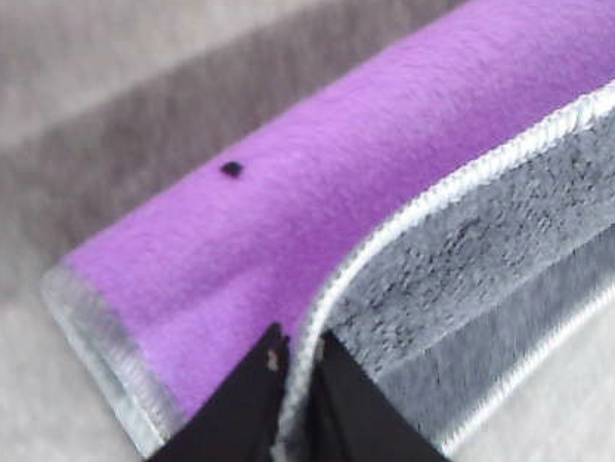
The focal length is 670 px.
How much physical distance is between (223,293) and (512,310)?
0.118 meters

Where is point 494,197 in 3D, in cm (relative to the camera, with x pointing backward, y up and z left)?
(-15.7, 0.8, -4.4)

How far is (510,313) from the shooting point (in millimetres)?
222

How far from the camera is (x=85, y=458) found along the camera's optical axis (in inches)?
6.20

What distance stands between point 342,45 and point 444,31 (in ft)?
0.087

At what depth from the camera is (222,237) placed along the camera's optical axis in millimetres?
141

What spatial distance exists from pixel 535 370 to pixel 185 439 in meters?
0.195

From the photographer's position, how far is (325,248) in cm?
14.4

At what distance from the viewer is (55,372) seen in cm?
15.0

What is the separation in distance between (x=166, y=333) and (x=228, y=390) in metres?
0.041

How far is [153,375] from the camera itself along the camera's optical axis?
133mm

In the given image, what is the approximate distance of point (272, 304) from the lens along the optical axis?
0.139m

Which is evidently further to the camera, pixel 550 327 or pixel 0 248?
pixel 550 327

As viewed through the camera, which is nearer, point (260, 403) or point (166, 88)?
point (260, 403)

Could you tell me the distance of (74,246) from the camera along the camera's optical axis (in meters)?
0.147

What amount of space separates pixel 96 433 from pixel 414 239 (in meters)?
0.085

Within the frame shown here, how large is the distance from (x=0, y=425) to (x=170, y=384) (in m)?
0.042

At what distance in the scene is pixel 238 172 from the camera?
0.488 feet

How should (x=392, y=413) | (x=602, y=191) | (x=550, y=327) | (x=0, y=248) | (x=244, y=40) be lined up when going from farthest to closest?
(x=550, y=327)
(x=602, y=191)
(x=244, y=40)
(x=0, y=248)
(x=392, y=413)

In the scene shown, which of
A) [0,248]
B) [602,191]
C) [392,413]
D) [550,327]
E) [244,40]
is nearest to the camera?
[392,413]

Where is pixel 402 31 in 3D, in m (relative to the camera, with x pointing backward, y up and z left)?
(-0.188, 0.057, -0.027)

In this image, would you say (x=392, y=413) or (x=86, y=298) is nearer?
(x=392, y=413)

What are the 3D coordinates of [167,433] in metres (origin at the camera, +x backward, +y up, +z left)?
(-0.132, -0.038, 0.027)
